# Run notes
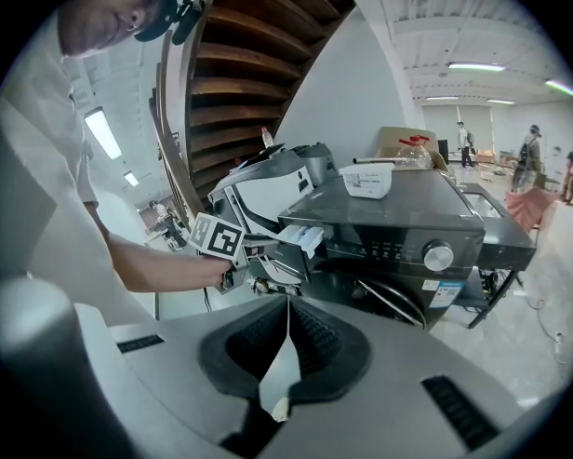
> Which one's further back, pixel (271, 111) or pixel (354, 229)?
Pixel (271, 111)
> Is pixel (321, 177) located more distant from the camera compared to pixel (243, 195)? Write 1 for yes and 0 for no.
1
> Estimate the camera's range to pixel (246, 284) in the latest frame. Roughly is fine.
152 cm
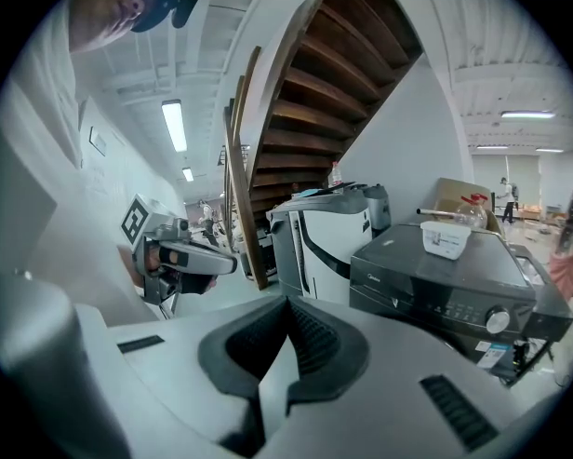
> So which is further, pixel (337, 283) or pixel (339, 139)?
Pixel (339, 139)
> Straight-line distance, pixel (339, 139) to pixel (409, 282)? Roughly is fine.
189 cm
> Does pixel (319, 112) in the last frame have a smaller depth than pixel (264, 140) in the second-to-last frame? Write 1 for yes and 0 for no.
0
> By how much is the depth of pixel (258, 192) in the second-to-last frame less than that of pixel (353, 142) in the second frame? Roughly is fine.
81 cm
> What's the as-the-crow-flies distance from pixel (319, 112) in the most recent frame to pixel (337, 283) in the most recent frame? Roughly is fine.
152 cm
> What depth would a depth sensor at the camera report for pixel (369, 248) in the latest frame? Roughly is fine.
51 cm
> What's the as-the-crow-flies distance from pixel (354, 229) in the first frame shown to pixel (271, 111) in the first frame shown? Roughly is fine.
187 cm
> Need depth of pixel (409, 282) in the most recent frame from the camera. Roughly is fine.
30 cm
